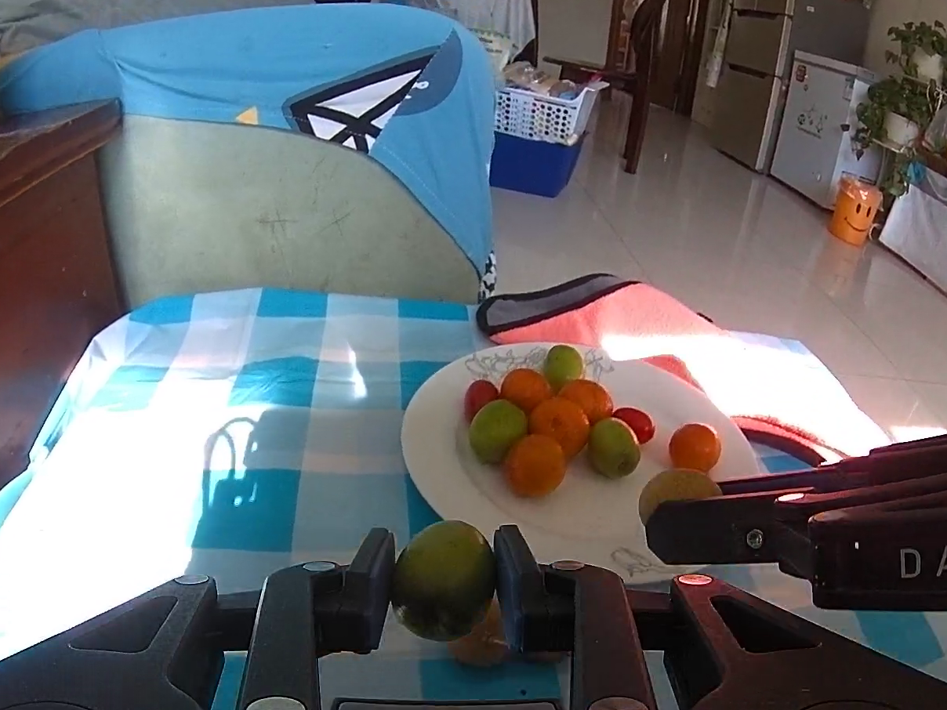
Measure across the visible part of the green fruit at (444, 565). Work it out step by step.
Real size ≈ 2.9 cm
Edge pixels: (442, 641), (446, 520)
Size in pixels = √((446 - 442)² + (641 - 520)²) = 121 px
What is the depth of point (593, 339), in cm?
42.3
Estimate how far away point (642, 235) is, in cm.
162.0
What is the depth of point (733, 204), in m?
2.091
